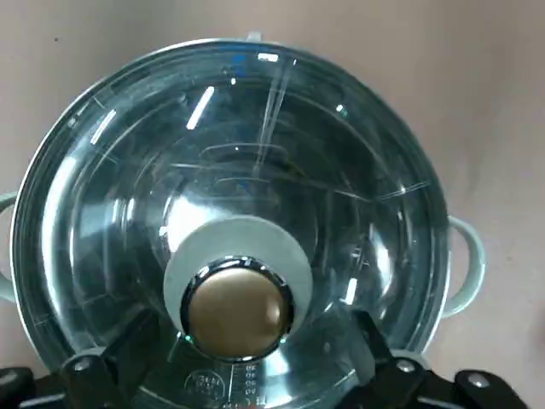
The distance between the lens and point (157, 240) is 185 millimetres.
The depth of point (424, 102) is 315 millimetres.
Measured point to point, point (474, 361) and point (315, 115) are 335 millimetres apart.
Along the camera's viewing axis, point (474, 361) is 346 millimetres out.
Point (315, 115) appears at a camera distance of 177 millimetres.
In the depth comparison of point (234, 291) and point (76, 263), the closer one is point (234, 291).
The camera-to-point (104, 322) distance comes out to 188 millimetres.
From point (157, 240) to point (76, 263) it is 47 millimetres.
